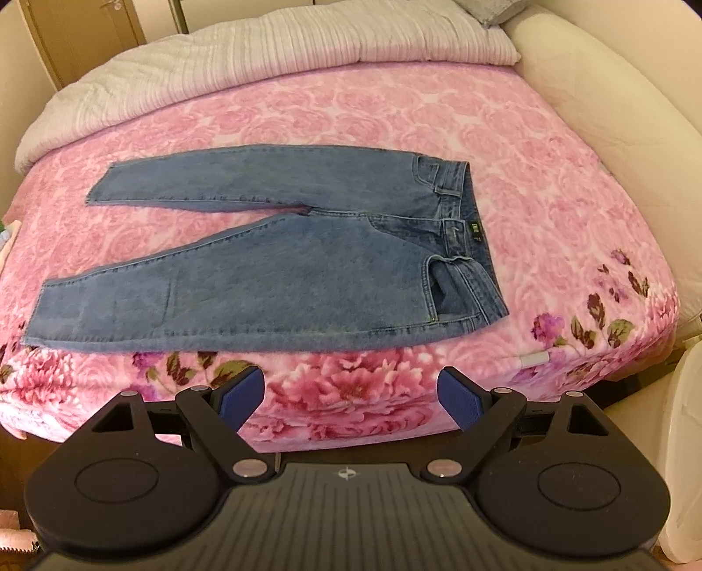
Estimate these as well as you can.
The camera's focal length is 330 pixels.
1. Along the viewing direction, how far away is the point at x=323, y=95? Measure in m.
That's 0.774 metres.
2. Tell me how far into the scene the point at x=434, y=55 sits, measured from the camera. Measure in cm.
Around 82.8 centimetres.
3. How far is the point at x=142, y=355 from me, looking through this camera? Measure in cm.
Around 44.9 centimetres.
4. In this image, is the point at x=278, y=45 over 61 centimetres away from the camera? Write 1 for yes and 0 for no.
1
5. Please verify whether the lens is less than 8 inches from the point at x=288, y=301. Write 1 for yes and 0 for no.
0
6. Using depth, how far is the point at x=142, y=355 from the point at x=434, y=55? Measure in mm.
Just about 1144 millimetres.
